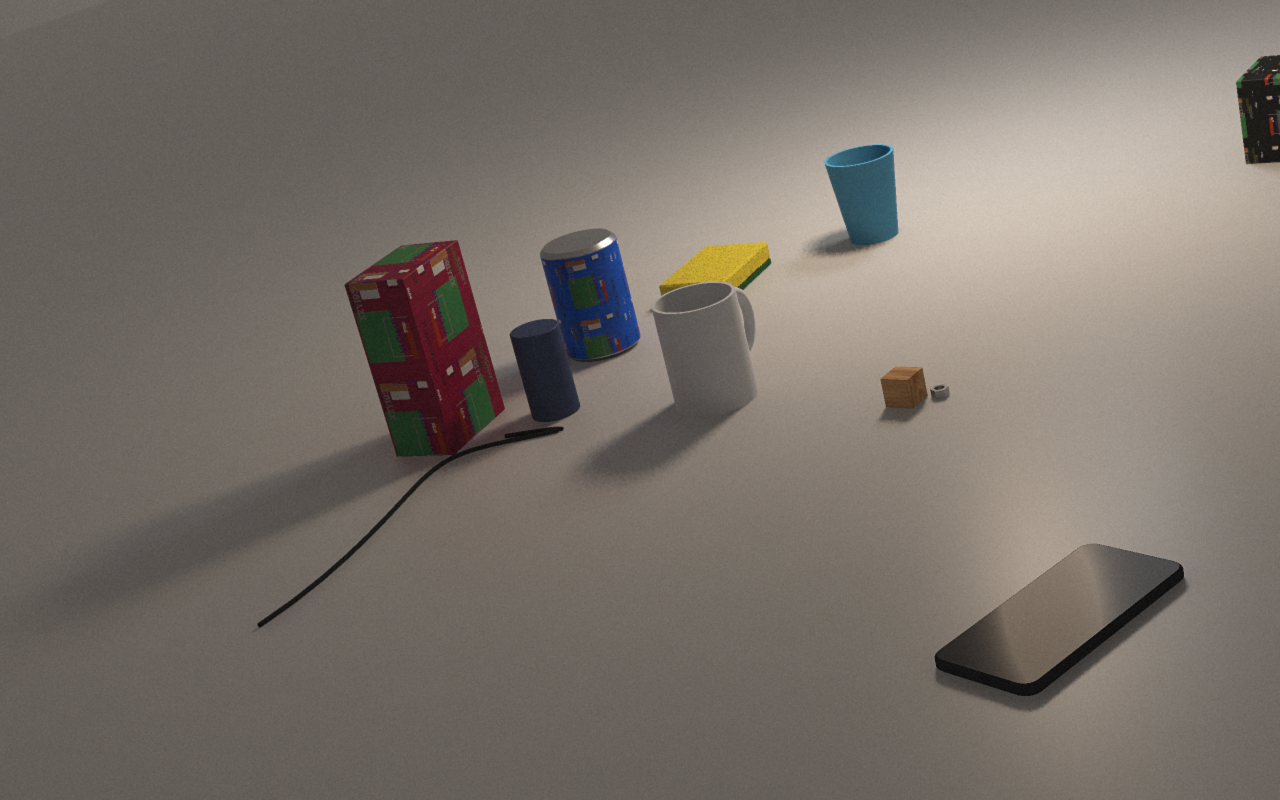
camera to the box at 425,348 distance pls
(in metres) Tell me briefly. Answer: The estimated depth of the box at 425,348 from the camera is 1.60 metres.
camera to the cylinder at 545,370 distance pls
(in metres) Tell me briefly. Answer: The estimated depth of the cylinder at 545,370 from the camera is 1.64 metres.
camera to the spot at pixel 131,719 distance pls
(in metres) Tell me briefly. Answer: The estimated depth of the spot at pixel 131,719 from the camera is 1.31 metres.
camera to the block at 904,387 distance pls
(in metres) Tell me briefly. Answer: The estimated depth of the block at 904,387 from the camera is 1.49 metres.
